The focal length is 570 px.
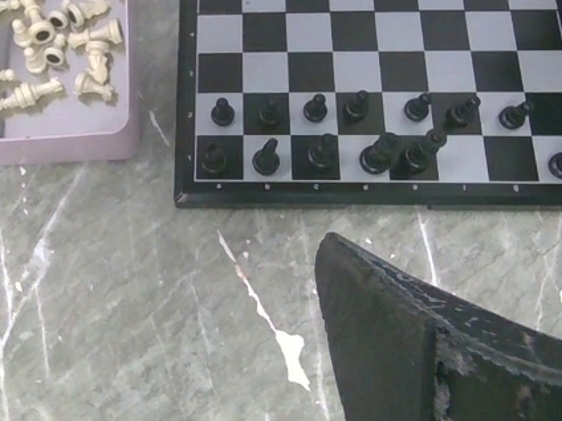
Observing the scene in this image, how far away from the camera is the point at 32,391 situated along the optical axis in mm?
350

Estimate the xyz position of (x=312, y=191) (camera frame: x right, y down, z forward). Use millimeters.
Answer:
(19, -13, 384)

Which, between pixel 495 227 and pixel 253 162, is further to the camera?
pixel 495 227

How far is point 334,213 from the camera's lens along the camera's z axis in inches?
15.74

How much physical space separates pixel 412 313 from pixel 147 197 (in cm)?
31.2

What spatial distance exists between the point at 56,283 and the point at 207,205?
114 mm

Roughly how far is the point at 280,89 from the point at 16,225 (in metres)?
0.207

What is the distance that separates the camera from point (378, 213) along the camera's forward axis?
40.3 centimetres

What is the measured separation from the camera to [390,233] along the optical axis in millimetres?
401

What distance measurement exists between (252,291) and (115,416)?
0.382 feet

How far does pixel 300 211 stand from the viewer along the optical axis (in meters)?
0.398

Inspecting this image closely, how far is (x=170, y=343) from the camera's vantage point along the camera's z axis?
36.8cm

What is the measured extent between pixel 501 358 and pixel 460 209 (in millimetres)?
343

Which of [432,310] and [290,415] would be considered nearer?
[432,310]

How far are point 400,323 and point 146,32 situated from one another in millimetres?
372

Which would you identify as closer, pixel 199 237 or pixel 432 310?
pixel 432 310

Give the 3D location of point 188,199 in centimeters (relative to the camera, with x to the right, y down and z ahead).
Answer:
(-6.1, -0.7, 37.6)

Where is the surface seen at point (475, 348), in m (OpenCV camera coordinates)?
(0.025, 0.018, 0.082)

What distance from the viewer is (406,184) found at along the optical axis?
15.45 inches

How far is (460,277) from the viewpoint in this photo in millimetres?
399

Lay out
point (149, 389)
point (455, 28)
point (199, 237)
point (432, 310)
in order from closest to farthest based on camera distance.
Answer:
point (432, 310) → point (149, 389) → point (199, 237) → point (455, 28)

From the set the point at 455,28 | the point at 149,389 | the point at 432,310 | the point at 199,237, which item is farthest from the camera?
the point at 455,28

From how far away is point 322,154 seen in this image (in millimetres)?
384
